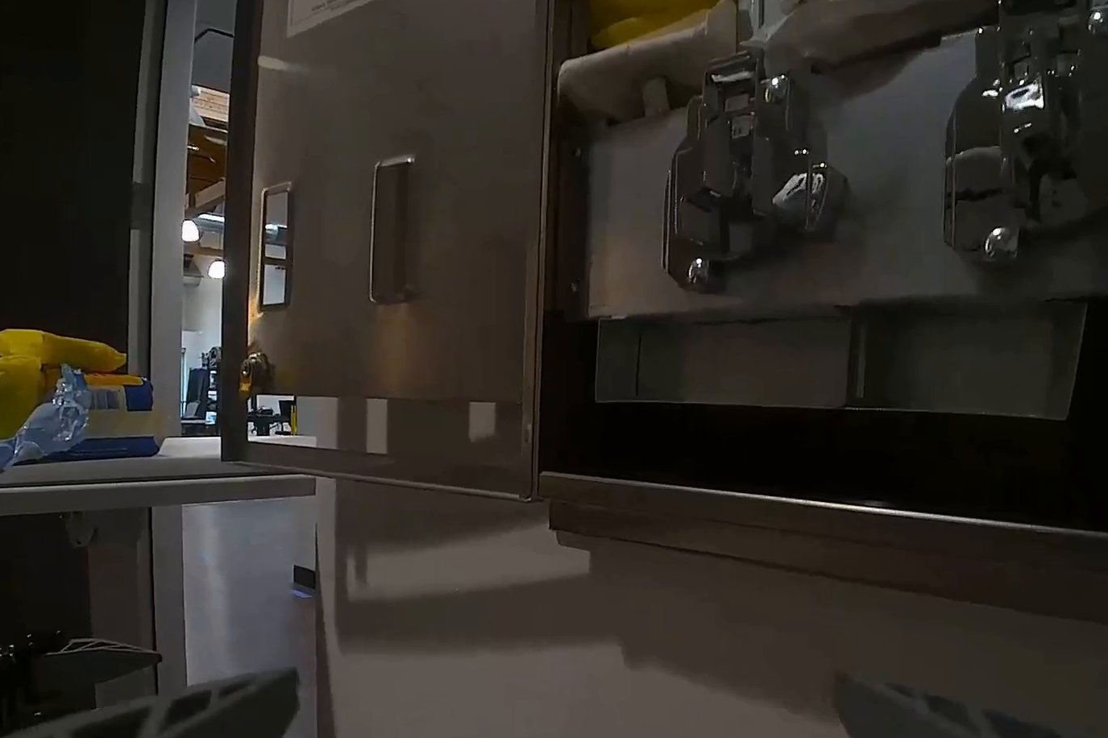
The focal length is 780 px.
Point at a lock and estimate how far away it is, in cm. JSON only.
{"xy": [756, 184], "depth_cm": 31.6}
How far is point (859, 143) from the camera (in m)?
0.299
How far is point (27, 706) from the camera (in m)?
0.429
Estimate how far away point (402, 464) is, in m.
0.490
